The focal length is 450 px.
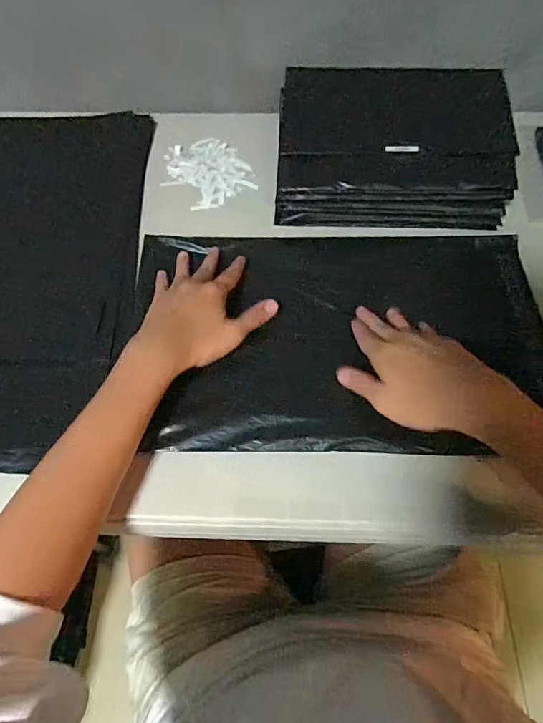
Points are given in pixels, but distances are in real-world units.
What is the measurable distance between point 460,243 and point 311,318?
0.214 m

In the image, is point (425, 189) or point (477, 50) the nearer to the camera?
point (425, 189)

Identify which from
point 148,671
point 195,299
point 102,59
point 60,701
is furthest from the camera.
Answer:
point 102,59

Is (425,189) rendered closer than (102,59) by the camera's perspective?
Yes

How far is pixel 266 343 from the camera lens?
464 millimetres

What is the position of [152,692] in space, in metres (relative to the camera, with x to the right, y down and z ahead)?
(-0.130, 0.362, 0.491)

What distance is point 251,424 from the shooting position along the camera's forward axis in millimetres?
419

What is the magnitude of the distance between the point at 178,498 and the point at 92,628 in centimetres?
69.5

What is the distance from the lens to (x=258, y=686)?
40.7cm

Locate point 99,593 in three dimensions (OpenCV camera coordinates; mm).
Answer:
(-387, 521, 1011)

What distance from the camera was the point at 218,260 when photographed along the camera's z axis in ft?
1.723

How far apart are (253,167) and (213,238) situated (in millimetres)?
137

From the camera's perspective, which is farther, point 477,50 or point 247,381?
point 477,50

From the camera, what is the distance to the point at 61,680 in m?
0.285

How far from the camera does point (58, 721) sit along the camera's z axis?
27.7 cm

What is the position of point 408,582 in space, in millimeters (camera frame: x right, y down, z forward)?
(158, 255, 520)

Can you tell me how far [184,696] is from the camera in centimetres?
44.7

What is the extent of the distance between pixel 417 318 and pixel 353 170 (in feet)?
0.676

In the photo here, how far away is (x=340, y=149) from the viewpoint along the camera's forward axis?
1.806 ft

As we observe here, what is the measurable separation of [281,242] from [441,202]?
0.198 metres

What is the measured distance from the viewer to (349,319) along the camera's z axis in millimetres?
484

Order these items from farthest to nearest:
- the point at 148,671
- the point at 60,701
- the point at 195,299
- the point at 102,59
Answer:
the point at 102,59
the point at 148,671
the point at 195,299
the point at 60,701

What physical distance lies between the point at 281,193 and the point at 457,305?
249mm
